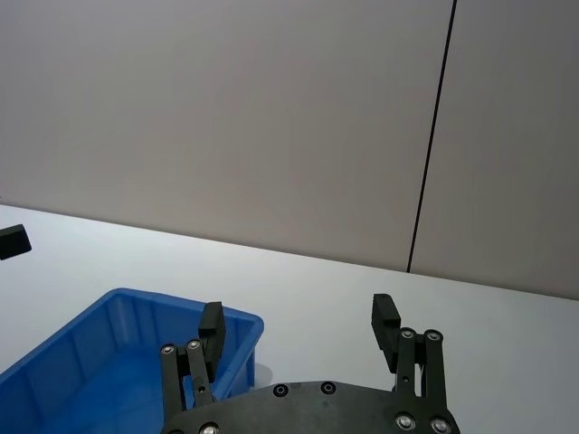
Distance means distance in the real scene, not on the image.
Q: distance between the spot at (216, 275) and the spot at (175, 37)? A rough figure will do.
15 inches.
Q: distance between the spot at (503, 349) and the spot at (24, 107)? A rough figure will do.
35 inches.
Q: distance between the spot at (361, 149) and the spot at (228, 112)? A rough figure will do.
9 inches.
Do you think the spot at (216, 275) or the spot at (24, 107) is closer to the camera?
The spot at (216, 275).
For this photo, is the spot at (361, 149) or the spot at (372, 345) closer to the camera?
The spot at (372, 345).
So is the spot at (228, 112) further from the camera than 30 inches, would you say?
No.
